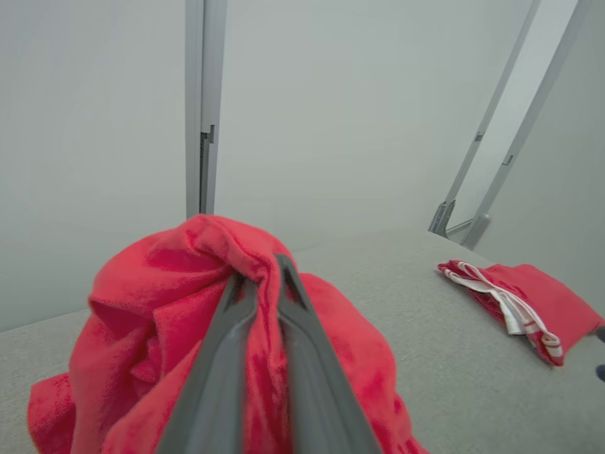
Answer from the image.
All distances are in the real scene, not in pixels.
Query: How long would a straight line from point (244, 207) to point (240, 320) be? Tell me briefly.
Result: ~0.645 meters
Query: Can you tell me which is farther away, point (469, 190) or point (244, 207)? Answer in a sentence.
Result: Point (469, 190) sits farther back.
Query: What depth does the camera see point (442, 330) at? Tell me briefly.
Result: 0.429 meters, roughly.
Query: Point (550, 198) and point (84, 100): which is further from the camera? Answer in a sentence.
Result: Point (550, 198) sits farther back.
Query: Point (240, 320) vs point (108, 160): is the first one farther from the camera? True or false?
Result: false
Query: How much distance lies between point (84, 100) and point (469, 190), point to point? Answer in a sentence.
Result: That's roughly 1.195 meters.
